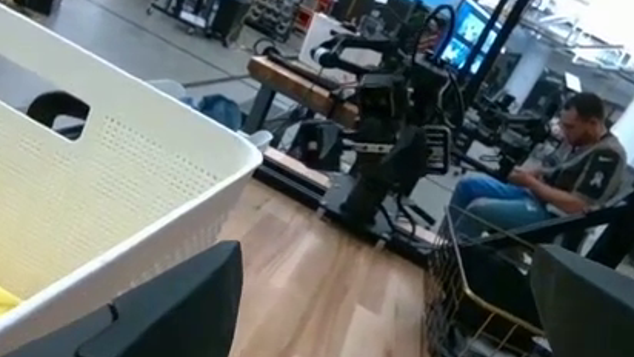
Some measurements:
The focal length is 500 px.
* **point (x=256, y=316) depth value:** 51.0cm
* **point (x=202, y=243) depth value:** 24.5cm
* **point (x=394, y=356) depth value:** 55.1cm
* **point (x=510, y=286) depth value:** 58.1cm
